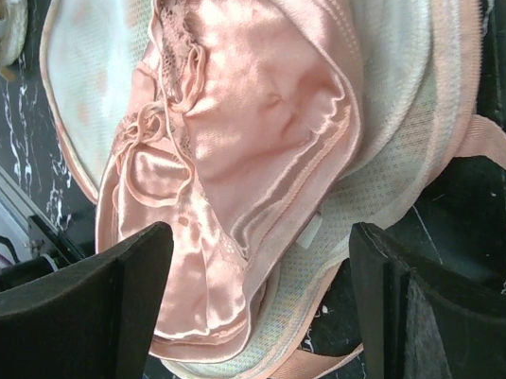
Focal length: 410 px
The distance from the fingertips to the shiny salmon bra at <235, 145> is six centimetres.
